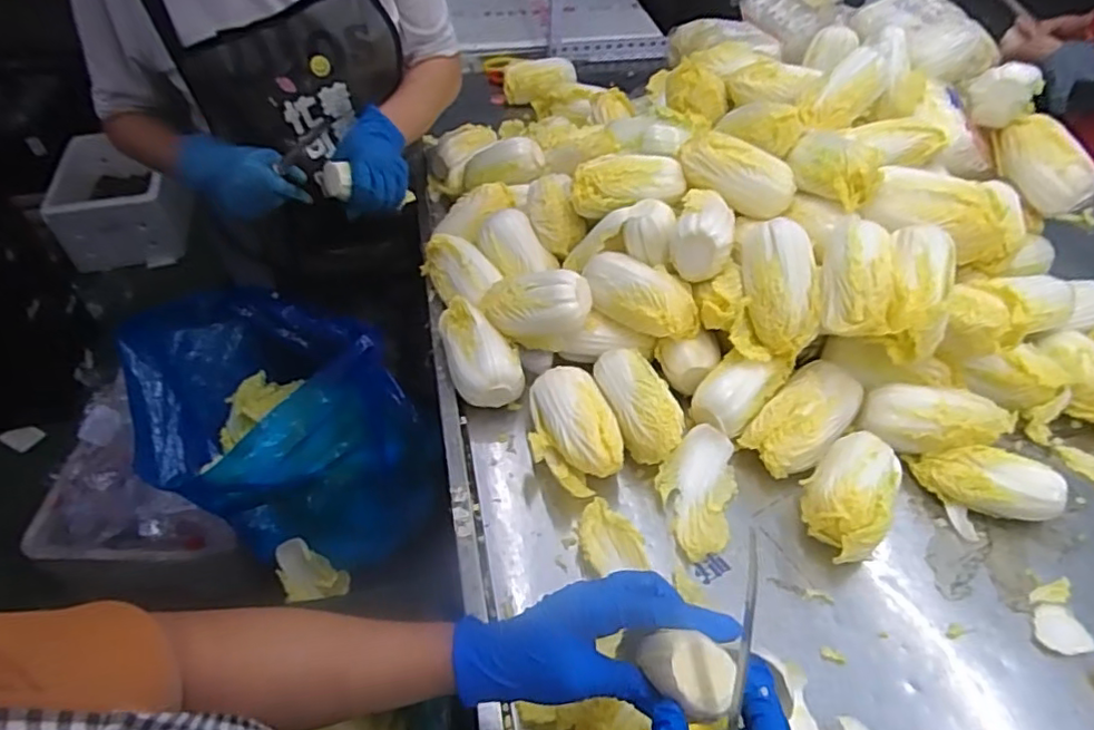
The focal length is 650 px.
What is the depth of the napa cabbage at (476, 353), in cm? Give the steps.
Edges: (461, 297), (493, 409)
Real span ≈ 13.6 cm
Span in pixels = √((493 - 461)² + (409 - 297)²) = 116 px
Distance = focal length × real span / span in pixels = 650 × 13.6 / 116 = 76.2 cm
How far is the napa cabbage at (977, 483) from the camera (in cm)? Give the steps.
Edges: (905, 457), (1067, 503)
Real span ≈ 17.4 cm
Span in pixels = √((1067 - 905)² + (503 - 457)²) = 168 px
Distance = focal length × real span / span in pixels = 650 × 17.4 / 168 = 67.3 cm
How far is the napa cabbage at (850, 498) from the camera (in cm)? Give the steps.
Edges: (850, 433), (850, 563)
Real span ≈ 13.0 cm
Span in pixels = 563 - 433 = 130 px
Distance = focal length × real span / span in pixels = 650 × 13.0 / 130 = 65.0 cm
